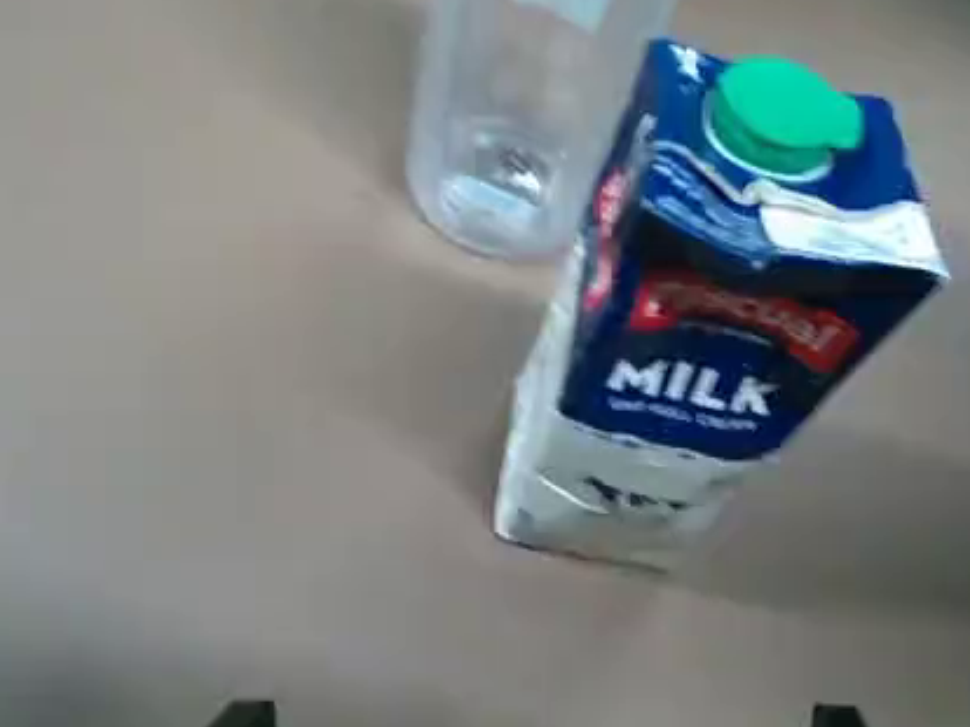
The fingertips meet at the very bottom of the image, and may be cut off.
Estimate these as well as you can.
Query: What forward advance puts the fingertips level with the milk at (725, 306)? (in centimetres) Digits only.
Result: 6.5
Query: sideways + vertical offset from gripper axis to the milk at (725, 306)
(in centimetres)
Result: right: 3.7, up: 7.0
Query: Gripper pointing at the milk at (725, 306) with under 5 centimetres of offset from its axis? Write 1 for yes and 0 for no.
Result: 0
